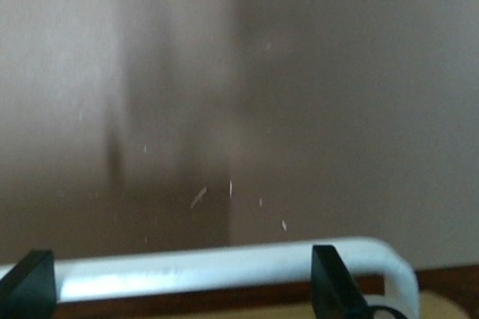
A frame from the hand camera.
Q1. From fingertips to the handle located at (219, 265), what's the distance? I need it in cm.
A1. 1.3 cm

